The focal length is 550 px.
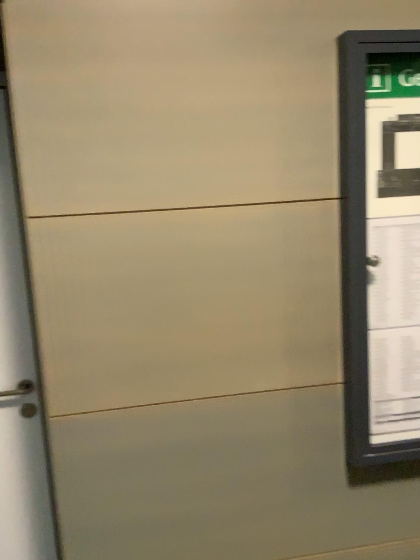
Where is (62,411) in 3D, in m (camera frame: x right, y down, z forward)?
(-0.37, 0.33, 1.39)

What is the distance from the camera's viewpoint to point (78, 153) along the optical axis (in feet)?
4.31

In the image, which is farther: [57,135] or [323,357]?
[323,357]

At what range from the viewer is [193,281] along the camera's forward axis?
1.41m

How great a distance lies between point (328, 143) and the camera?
4.62 ft

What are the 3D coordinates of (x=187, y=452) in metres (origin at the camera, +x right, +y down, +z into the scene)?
(-0.06, 0.46, 1.47)

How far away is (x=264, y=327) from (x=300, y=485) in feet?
1.55

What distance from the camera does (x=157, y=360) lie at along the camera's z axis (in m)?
1.42

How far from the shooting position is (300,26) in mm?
1354

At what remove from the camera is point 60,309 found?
4.49 feet

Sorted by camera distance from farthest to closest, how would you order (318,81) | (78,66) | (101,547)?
(101,547)
(318,81)
(78,66)

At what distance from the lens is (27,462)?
75.4 inches

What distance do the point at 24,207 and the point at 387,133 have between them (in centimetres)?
94

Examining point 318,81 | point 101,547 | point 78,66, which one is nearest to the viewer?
point 78,66

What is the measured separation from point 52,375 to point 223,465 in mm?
520

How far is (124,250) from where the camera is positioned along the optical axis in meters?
1.37

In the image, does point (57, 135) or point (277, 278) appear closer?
point (57, 135)

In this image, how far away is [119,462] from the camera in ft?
4.73

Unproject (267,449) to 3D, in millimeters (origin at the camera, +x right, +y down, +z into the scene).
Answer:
(157, 467, 1507)

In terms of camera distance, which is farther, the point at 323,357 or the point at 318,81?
the point at 323,357

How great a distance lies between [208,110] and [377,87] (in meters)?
0.44

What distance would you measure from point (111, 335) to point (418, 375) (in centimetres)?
86

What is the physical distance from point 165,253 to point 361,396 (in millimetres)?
647
